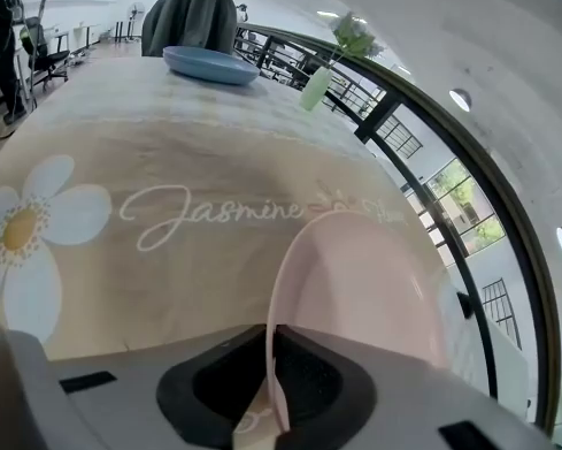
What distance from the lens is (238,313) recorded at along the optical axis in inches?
4.21

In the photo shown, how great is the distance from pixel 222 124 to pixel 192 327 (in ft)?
0.835

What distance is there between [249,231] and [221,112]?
8.96 inches

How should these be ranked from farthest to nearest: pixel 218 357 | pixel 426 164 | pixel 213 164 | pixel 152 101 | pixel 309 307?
pixel 426 164
pixel 152 101
pixel 213 164
pixel 309 307
pixel 218 357

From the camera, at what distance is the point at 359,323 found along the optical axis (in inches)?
5.80

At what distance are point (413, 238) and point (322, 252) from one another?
0.285 metres

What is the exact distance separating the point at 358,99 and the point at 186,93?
514.9 cm

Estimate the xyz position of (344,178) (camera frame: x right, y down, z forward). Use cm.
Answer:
(11.2, -8.3, 29.8)

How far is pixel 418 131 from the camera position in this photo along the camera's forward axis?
4396 millimetres

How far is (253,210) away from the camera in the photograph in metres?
0.165

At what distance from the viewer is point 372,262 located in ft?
0.584

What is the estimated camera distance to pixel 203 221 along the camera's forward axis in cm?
13.4

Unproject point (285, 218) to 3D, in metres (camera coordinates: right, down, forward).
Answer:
(0.005, -0.007, 0.178)

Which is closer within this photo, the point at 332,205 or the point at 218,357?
the point at 218,357

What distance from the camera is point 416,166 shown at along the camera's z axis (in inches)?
189.97

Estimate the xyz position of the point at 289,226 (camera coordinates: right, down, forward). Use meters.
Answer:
(0.008, 0.001, 0.173)

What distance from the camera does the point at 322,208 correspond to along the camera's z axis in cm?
21.5

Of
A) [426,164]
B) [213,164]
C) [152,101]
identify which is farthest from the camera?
[426,164]

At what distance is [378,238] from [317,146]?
22.6 cm

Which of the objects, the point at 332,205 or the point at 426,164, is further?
the point at 426,164

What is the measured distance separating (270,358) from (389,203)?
1.224ft

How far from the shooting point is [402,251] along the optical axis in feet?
0.623

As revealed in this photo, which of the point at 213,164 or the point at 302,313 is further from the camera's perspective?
the point at 213,164
